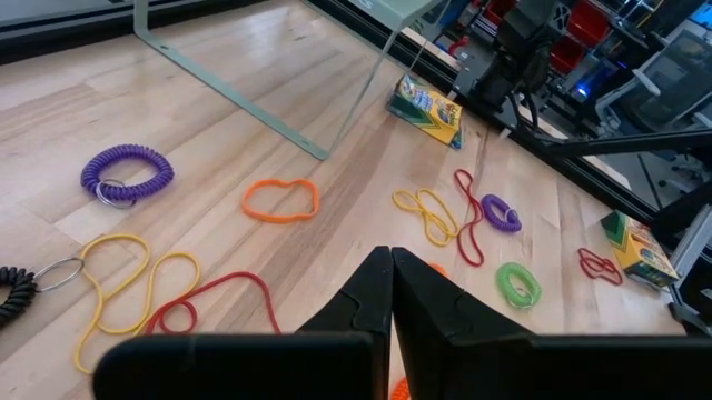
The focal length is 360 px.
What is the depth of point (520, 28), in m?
0.503
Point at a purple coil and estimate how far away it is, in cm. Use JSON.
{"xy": [510, 226], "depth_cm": 42.4}
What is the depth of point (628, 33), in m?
3.013
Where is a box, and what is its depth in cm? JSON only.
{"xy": [643, 261], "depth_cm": 47.7}
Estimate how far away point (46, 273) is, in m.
0.195
